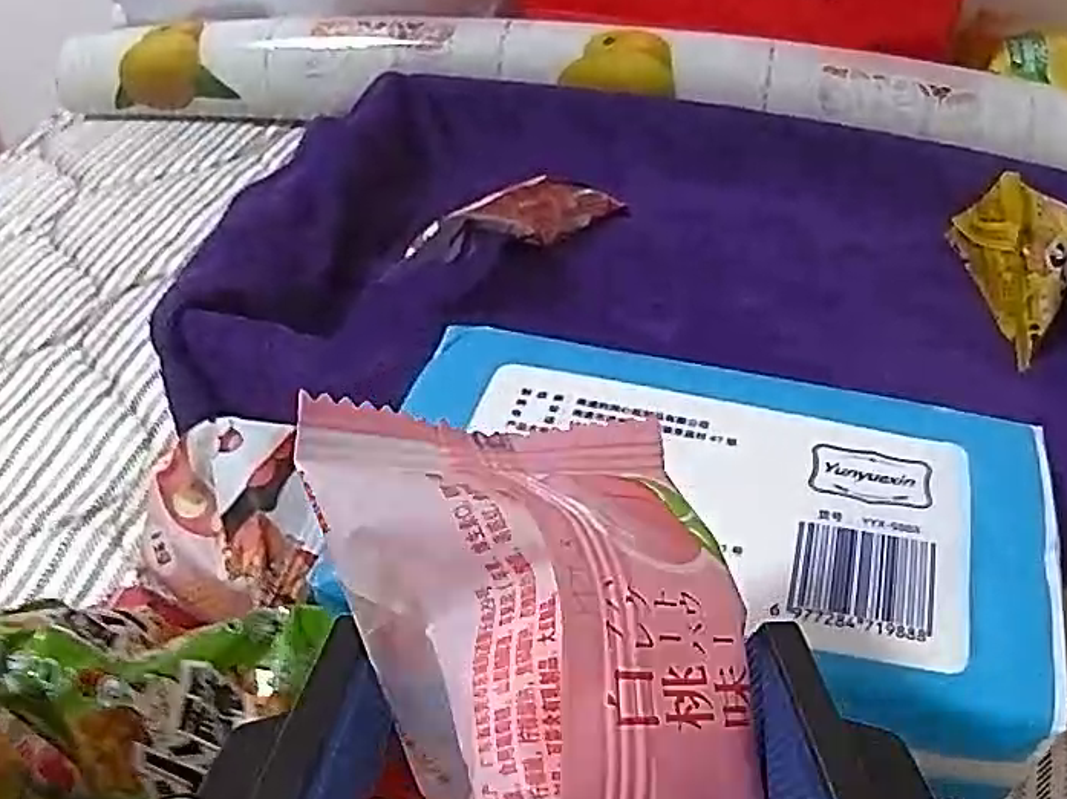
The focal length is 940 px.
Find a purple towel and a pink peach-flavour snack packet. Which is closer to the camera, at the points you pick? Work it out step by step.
Purple towel: pixel (773, 242), depth ≈ 37.6 cm
Pink peach-flavour snack packet: pixel (544, 608), depth ≈ 9.9 cm
Depths: 9.9 < 37.6
Closer to the camera: pink peach-flavour snack packet
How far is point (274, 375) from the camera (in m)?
0.269
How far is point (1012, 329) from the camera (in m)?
0.322
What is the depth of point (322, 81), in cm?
43.8
